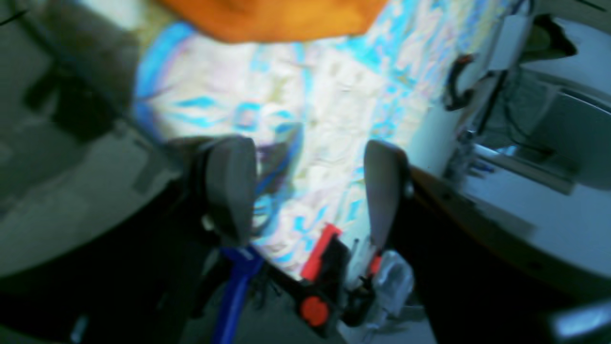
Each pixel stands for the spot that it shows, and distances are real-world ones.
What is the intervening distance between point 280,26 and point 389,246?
0.322 feet

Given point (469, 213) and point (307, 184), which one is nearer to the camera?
point (469, 213)

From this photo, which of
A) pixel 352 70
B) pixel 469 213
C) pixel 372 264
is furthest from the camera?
pixel 372 264

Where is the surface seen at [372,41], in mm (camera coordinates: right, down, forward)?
(46, -89, 175)

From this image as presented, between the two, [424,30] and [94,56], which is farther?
[424,30]

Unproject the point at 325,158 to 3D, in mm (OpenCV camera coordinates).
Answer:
(15, -11, 191)

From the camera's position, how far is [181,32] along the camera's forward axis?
0.084 meters

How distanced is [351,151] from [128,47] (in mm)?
172

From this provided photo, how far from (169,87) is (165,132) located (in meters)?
0.016

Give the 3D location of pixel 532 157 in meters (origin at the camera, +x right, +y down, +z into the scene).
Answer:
(0.848, -0.062, 0.966)

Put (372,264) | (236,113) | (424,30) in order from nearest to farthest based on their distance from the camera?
(236,113), (424,30), (372,264)

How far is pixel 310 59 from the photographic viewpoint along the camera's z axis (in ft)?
0.442

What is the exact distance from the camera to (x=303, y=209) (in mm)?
197

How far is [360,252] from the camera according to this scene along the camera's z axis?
0.401 meters

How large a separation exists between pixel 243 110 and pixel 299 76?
38 millimetres

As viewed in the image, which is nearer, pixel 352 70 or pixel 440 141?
pixel 352 70

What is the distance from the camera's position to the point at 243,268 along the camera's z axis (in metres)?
0.262

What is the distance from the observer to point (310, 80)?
14.2cm

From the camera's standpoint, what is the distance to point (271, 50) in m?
0.113

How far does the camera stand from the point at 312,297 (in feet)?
0.811

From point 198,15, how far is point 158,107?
3.3 cm

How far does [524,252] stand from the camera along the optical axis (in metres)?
0.055

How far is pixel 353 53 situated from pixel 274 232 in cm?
12.7
